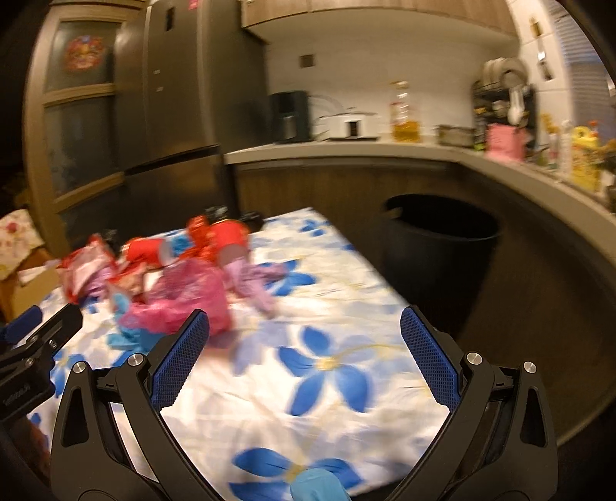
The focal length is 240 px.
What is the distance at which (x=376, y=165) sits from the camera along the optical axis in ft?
2.788

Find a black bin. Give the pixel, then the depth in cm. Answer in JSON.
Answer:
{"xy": [439, 247], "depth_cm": 27.3}

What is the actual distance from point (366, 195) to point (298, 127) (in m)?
0.555

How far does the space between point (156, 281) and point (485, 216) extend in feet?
1.780

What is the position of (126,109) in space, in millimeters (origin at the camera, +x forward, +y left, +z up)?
(833, 973, 742)

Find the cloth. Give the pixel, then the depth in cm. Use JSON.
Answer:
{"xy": [347, 385], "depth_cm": 18.5}

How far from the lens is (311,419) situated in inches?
6.37

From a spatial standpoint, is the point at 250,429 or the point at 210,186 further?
the point at 210,186

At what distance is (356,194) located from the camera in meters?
0.924

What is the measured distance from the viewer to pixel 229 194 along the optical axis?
1020 mm

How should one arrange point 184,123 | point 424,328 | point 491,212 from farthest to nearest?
point 184,123 → point 491,212 → point 424,328

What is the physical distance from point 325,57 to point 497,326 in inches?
62.08

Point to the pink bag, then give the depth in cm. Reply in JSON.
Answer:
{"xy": [185, 301], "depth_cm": 20.7}

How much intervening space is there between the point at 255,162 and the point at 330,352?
913 millimetres

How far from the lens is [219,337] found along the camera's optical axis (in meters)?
0.246

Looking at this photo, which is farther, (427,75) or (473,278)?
(427,75)

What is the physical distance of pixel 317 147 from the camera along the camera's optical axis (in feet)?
2.823

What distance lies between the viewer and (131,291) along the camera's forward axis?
0.805 feet

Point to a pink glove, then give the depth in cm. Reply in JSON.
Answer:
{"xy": [250, 281], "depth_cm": 30.4}

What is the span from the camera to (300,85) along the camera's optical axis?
1227mm

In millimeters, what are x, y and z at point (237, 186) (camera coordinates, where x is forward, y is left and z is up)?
(1045, 316, 276)
